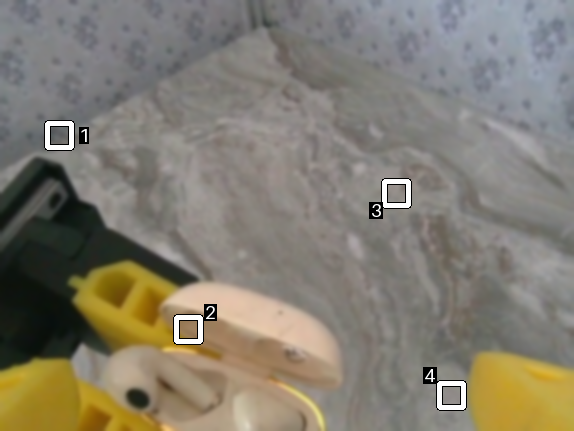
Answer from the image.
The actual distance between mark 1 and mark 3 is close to 52.2 centimetres.
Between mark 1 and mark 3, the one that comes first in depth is mark 3.
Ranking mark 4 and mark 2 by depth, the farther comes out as mark 4.
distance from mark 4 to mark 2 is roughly 29.9 centimetres
